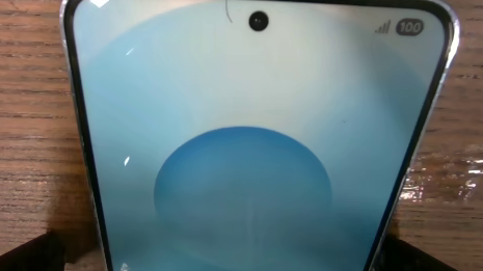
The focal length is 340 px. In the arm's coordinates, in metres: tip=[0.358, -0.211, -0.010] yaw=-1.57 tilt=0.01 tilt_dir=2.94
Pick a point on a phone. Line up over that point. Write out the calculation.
Phone: at (256, 144)
Going straight down, the gripper lands at: (222, 254)
Offset right in the image ≈ 0.007 m
Offset up in the image ≈ 0.039 m
Image right, in the arm's axes = (cos(yaw), sin(yaw)) = (cos(-1.57), sin(-1.57)) = (0.001, -1.000)
Image up, in the arm's axes = (-sin(yaw), cos(yaw)) = (1.000, 0.001)
Move = offset right * image right + offset up * image up = 0.007 * (0.001, -1.000) + 0.039 * (1.000, 0.001) = (0.039, -0.007) m
Goal = tip + move = (0.358, -0.211) + (0.039, -0.007) = (0.397, -0.218) m
Length of the move = sqrt(0.039^2 + (-0.007)^2) = 0.040 m
Lined up before moving (within 0.02 m)? 0.040 >= 0.02, so no
